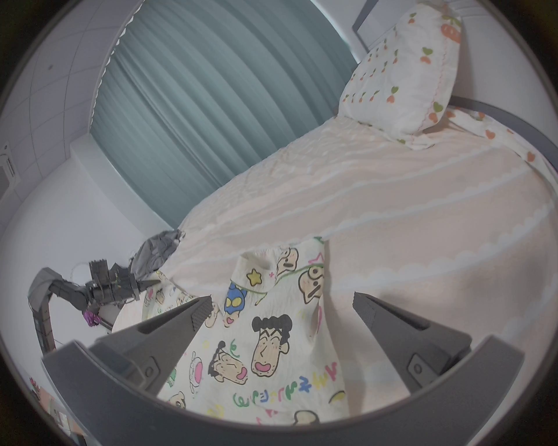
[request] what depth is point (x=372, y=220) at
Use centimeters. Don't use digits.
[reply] sixteen centimetres
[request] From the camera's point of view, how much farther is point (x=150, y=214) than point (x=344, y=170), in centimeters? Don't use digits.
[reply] one hundred eighty-six centimetres
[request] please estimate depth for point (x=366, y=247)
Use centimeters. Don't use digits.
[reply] fourteen centimetres
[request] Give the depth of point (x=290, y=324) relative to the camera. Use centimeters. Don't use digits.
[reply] twelve centimetres
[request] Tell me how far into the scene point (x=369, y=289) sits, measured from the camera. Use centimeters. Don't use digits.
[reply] eleven centimetres
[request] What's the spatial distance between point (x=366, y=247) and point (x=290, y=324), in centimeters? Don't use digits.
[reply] eleven centimetres
